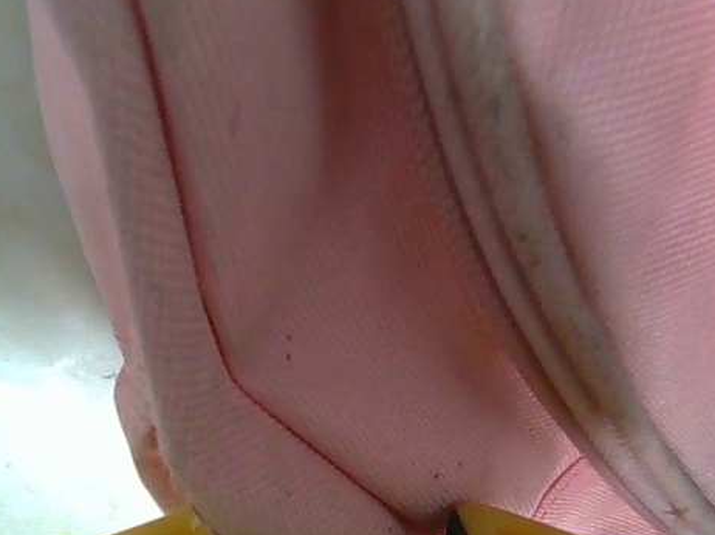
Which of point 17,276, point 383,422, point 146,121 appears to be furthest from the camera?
point 17,276

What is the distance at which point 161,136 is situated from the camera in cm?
6.5

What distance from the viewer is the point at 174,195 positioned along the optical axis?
0.218 ft

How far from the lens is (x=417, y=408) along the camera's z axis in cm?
8.9

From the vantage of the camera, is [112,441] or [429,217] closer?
[429,217]

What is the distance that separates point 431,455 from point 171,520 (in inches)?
1.50

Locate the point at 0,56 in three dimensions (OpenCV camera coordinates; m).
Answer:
(-0.064, -0.038, 0.109)

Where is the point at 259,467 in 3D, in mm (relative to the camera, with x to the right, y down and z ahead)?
(-12, 25, 73)

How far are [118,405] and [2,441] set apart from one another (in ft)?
0.082

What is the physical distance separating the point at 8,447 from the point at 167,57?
0.337ft

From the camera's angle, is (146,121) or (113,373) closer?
(146,121)

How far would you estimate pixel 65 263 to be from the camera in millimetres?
122

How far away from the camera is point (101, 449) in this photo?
0.443 ft

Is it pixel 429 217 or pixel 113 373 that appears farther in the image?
pixel 113 373

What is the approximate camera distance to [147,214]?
6.5 cm

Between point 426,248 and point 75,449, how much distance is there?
9.6 centimetres

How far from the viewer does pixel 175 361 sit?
0.220 feet

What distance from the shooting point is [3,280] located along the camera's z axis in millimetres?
118

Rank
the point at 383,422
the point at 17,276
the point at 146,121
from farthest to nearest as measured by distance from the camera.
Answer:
1. the point at 17,276
2. the point at 383,422
3. the point at 146,121

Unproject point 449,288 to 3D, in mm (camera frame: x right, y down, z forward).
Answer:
(14, 3, 91)

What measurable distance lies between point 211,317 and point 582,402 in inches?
2.37

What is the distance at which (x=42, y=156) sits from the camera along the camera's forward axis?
116 millimetres
